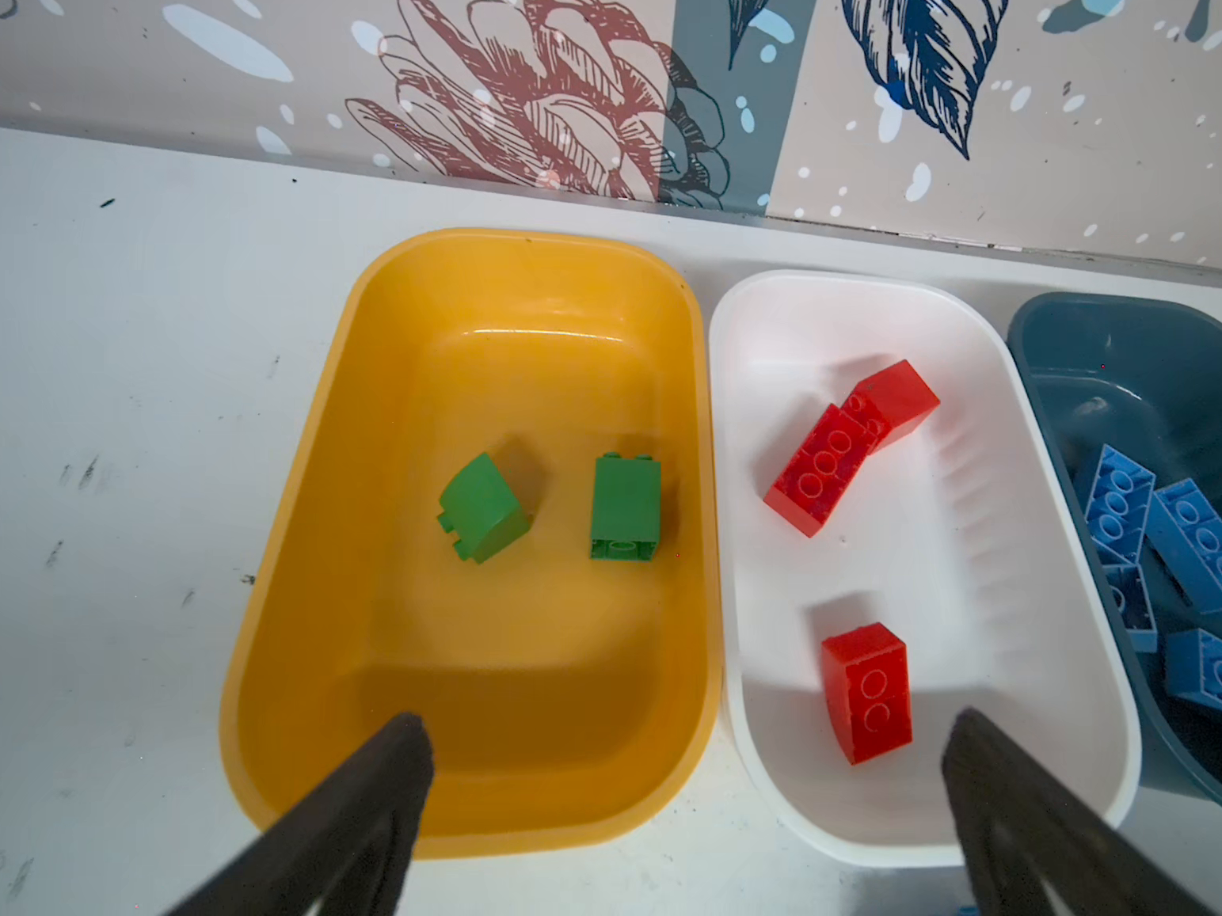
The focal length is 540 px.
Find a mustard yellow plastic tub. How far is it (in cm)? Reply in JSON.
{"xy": [520, 347], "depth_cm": 31.5}
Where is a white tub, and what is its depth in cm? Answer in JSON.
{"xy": [942, 554], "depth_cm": 29.5}
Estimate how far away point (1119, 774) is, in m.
0.20
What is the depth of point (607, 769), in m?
0.22
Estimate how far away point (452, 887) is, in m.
0.21
